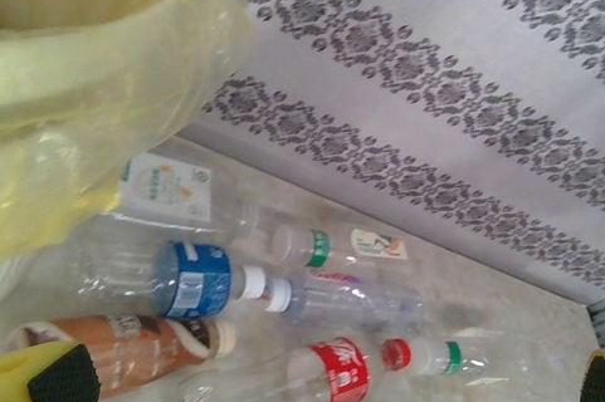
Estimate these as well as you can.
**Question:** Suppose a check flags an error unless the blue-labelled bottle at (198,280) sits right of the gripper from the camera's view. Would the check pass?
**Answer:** no

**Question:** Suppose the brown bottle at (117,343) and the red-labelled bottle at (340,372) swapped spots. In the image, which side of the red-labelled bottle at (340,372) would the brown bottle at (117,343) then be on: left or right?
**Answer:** right

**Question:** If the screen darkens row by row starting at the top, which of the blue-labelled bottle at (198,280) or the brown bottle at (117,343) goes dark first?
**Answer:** the blue-labelled bottle

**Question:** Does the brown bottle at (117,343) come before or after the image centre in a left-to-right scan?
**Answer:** before

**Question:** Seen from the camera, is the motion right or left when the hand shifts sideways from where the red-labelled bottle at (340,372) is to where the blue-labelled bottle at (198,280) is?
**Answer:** left

